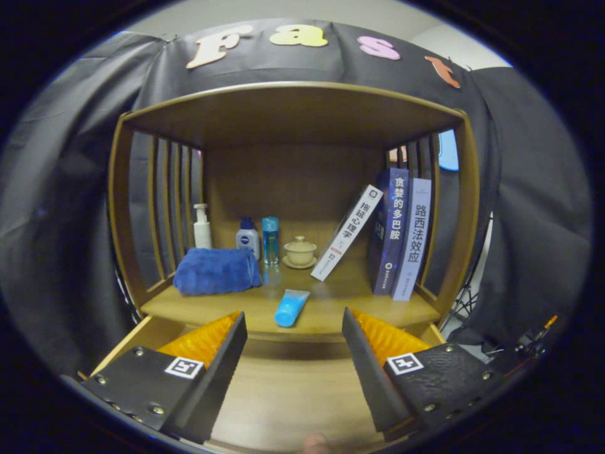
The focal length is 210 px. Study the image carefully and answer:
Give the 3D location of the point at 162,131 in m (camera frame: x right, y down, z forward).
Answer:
(-0.276, -0.224, 0.299)

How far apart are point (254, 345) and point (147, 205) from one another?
576mm

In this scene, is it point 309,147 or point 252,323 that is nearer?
point 252,323

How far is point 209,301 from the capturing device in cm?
32.4

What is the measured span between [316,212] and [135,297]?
1.618 feet

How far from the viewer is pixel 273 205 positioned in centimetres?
56.3

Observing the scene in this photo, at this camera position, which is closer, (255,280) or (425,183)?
(425,183)

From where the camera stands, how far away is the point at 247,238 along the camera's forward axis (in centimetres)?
52.0

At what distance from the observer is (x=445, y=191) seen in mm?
613

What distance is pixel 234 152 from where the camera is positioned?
1.738ft

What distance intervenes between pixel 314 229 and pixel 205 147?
40.9 cm

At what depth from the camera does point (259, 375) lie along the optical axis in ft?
0.86

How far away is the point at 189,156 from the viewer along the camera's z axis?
0.44 m

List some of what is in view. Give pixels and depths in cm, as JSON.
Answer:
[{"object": "tabletop", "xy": [329, 313], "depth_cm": 30.6}]

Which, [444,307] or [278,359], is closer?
[444,307]

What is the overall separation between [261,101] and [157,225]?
31.9 centimetres

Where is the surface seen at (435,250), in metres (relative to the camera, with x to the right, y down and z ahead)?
(0.503, 0.093, 0.658)

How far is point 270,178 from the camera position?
1.799 ft
